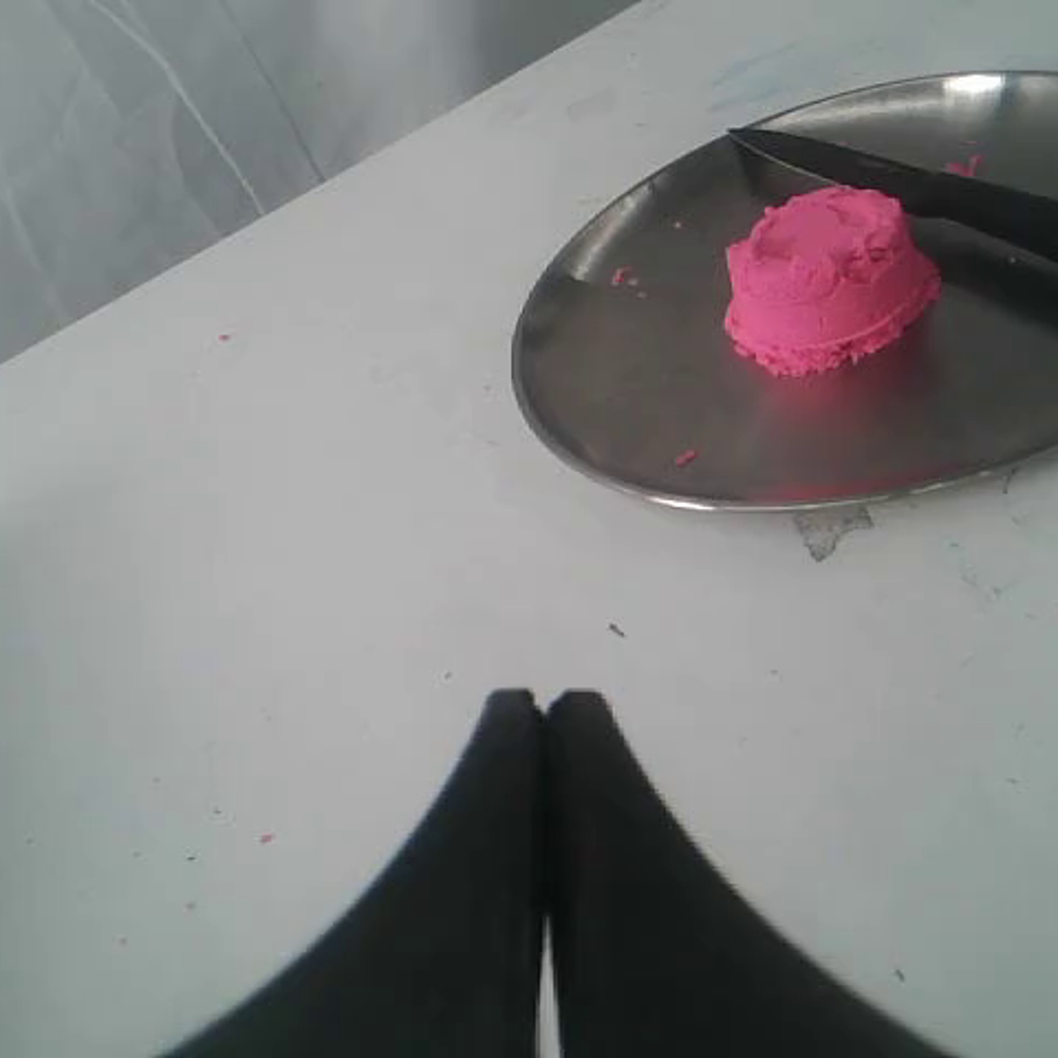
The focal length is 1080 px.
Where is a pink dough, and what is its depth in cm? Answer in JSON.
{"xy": [832, 278], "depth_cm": 36.3}
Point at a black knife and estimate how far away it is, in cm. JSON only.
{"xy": [999, 214], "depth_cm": 36.8}
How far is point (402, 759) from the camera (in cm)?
33.2
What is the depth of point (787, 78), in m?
0.58
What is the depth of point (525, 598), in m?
0.36
